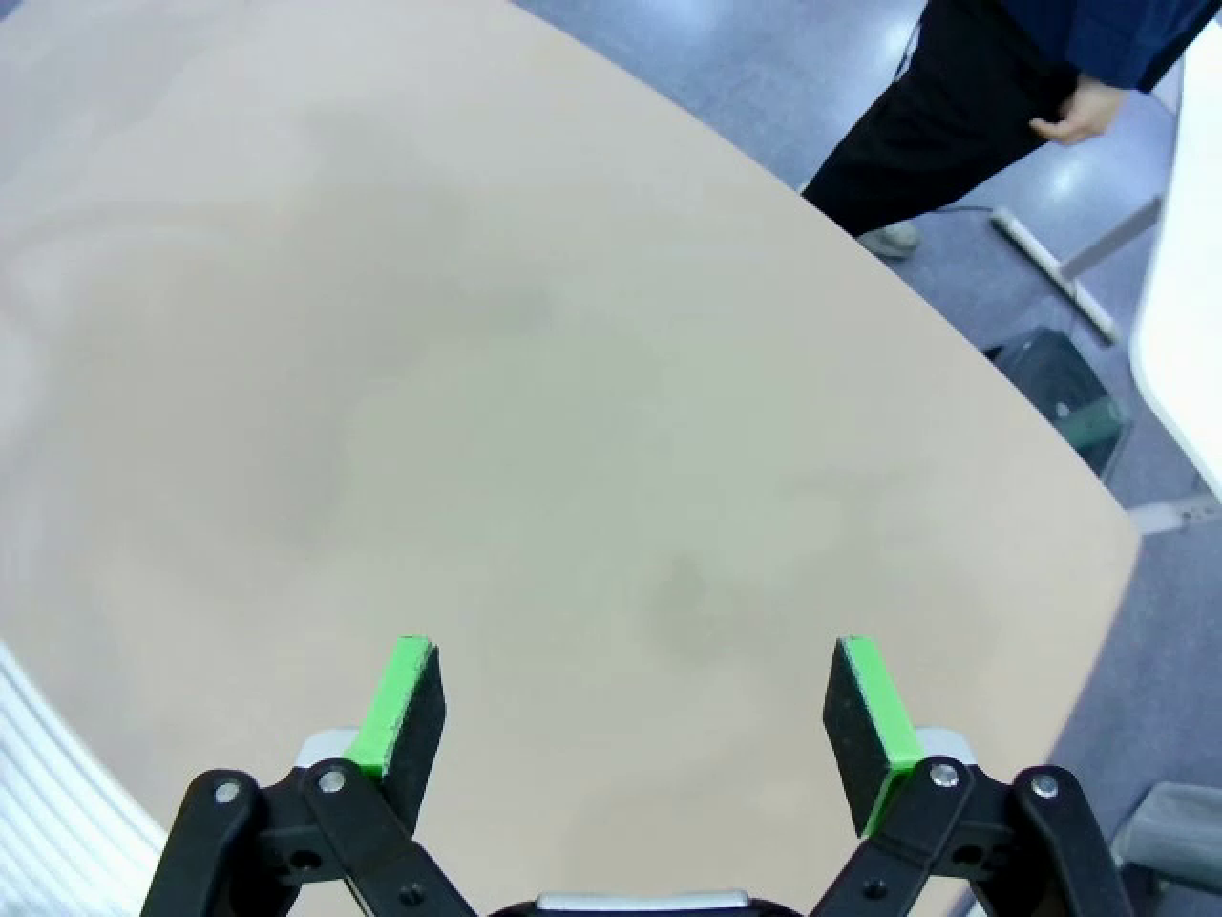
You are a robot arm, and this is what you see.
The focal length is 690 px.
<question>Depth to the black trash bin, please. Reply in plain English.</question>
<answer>Approximately 40.0 inches.</answer>
